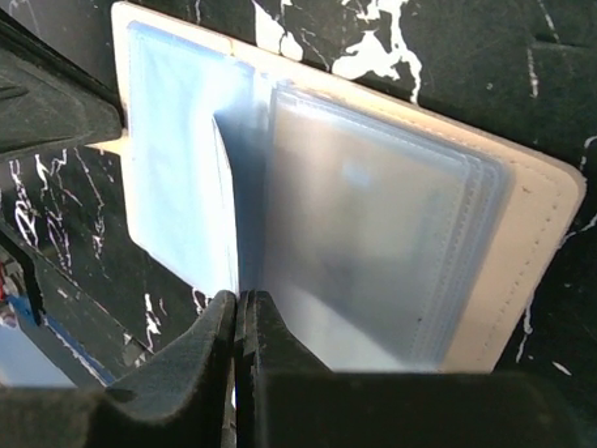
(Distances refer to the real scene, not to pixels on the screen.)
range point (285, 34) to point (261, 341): 8.6 cm.
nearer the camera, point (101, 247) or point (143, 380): Point (143, 380).
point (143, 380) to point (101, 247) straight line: 21.0 cm.
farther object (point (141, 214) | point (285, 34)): Point (141, 214).
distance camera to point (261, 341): 9.9 cm.
